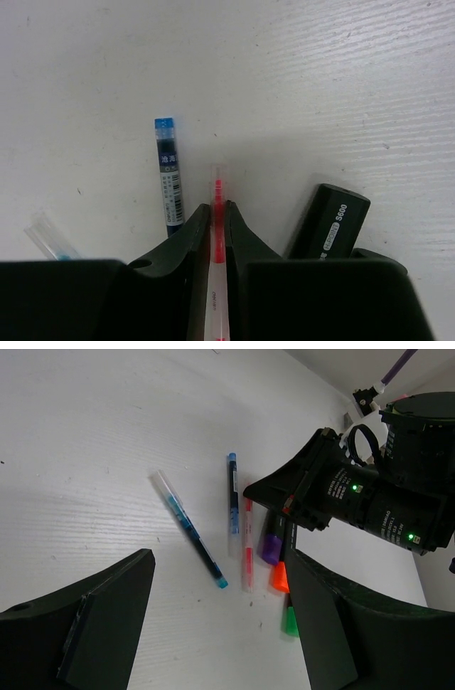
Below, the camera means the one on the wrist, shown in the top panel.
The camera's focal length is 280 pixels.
The dark blue pen at 168,178 farther than pixel 415,325 by? I need it in centimetres. Roughly is fine.
12
How far are pixel 38,97 and pixel 236,164 from each other? I need it in centimetres. Roughly is fine.
13
Find the distance between pixel 134,66 and the camera. I need it in centimetres. Roughly is fine.
15
